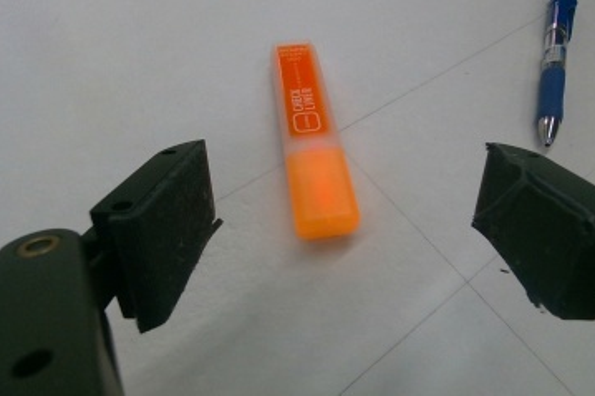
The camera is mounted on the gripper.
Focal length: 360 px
Any idea how wide the orange highlighter is? Round it. Answer in a sentence. The real-world width of the orange highlighter is close to 1 in.
Not the pixel distance, the real one: how far is the blue pen at (557, 68) from the orange highlighter at (322, 196)? Round it. Answer in a sentence. From the blue pen at (557, 68) to the orange highlighter at (322, 196) it is 6 in.
Which has the larger depth value, the orange highlighter or the blue pen? Answer in a sentence. Of the pair the orange highlighter and the blue pen, the one farther out is the blue pen.
